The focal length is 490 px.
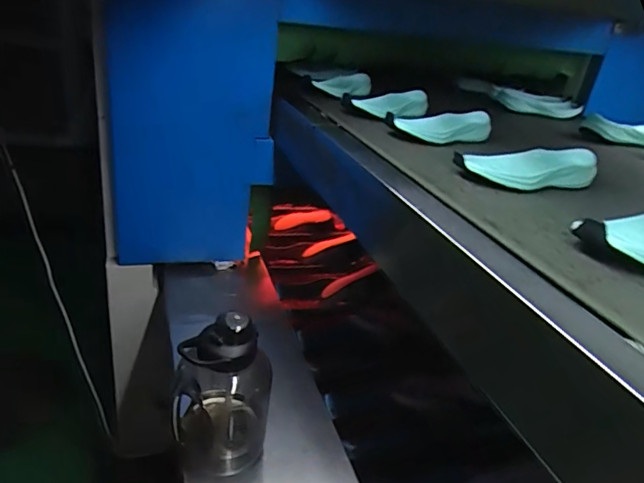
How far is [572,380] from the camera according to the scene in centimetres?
73.3

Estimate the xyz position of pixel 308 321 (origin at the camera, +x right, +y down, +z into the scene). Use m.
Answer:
(-0.032, 0.183, 1.102)

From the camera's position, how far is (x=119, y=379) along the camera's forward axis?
1.234 m

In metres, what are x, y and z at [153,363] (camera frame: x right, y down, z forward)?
(-0.442, 0.320, 1.246)

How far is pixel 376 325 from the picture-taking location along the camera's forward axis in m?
1.050

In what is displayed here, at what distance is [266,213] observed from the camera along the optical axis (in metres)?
1.216

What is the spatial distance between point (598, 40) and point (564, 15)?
0.106m

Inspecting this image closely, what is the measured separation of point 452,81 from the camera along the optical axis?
4.243 ft

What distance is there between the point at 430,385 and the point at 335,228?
2.433 feet

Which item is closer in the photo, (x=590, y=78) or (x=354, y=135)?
(x=354, y=135)

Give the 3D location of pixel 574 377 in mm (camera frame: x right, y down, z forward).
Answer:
(366, 197, 730)

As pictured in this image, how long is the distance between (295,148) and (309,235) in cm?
67.6

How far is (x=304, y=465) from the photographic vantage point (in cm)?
71.0

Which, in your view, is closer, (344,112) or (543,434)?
(543,434)

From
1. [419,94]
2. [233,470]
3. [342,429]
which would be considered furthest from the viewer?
[419,94]

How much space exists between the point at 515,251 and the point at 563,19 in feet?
3.314

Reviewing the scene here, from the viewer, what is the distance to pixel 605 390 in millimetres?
726

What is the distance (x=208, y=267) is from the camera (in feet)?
3.854

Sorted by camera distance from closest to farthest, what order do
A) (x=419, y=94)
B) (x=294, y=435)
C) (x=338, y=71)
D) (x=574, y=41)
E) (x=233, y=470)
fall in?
(x=233, y=470), (x=294, y=435), (x=419, y=94), (x=338, y=71), (x=574, y=41)

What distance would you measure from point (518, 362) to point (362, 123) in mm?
444

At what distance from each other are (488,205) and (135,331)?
37.93 inches

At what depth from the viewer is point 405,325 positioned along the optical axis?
1043 mm

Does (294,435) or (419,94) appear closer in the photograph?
(294,435)
